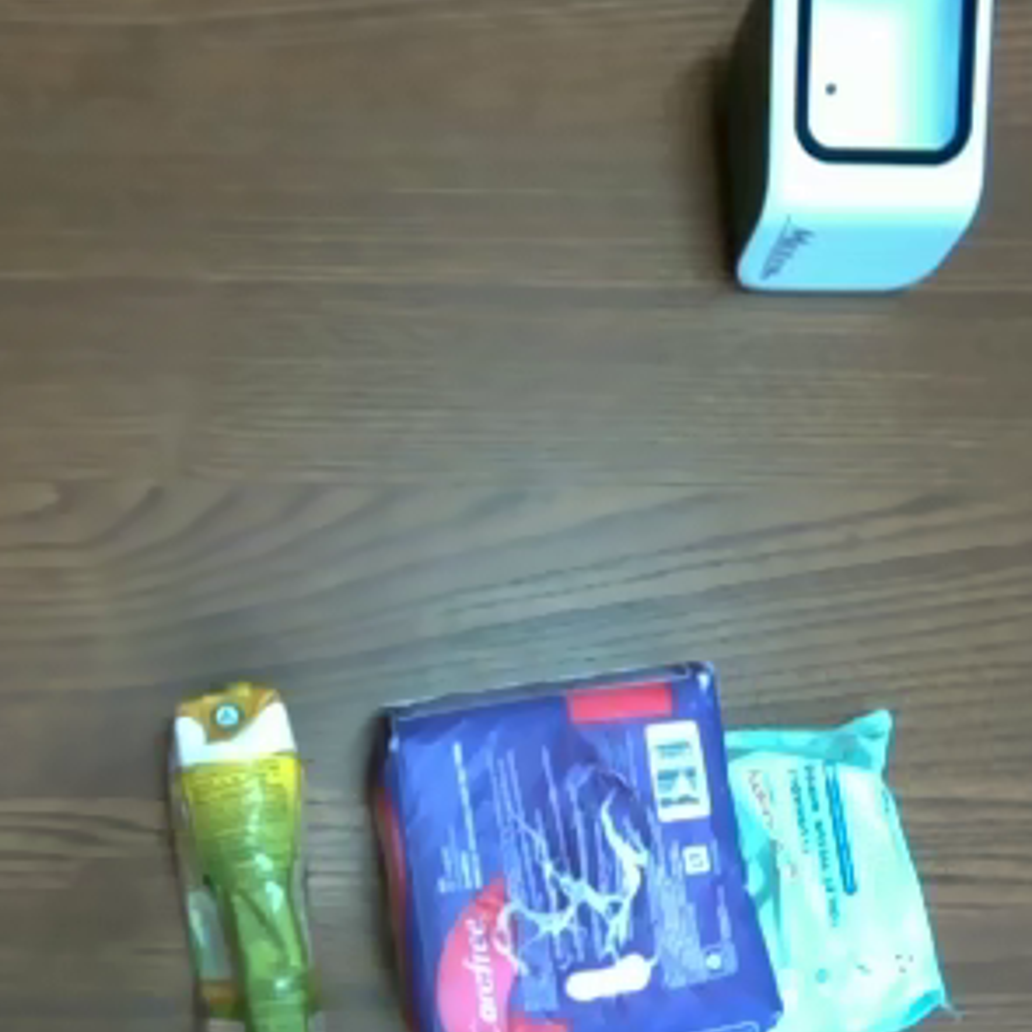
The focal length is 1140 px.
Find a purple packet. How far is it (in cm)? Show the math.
Location: (578, 928)
Edges: (393, 903), (735, 848)
Size in the image = √((735 − 393)² + (903 − 848)²) = 346 px
True size ≈ 11.8 cm
Depth = focal length × true size / size in the image = 1140 × 11.8 / 346 = 38.9 cm
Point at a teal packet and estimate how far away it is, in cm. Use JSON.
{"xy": [834, 883], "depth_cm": 41.5}
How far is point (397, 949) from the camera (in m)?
0.41
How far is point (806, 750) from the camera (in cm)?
42.8
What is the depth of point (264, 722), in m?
0.38
